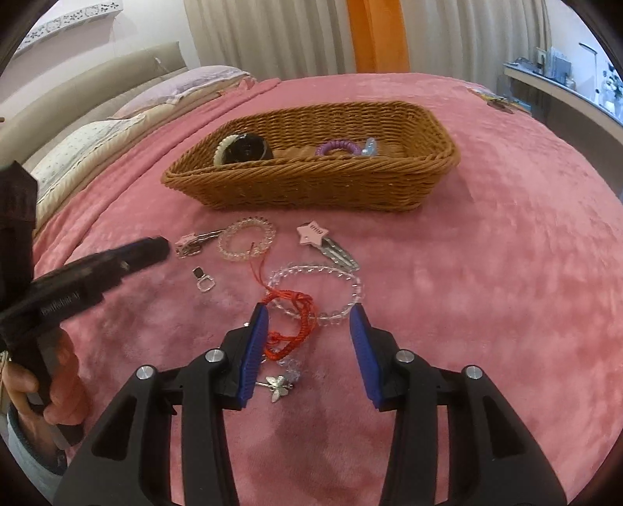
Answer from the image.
**Compute the depth difference, the spot at pixel 426,64 minus the spot at pixel 200,341. Use millimetres.**
approximately 1102 mm

**closer one? the spot at pixel 173,150 / the spot at pixel 231,199**
the spot at pixel 231,199

**From the camera, how far is the spot at pixel 234,326, in millimetres?**
approximately 151 mm

**Can you tell if the spot at pixel 228,399 is more than 120 mm away from the camera? (Y/N)**
N

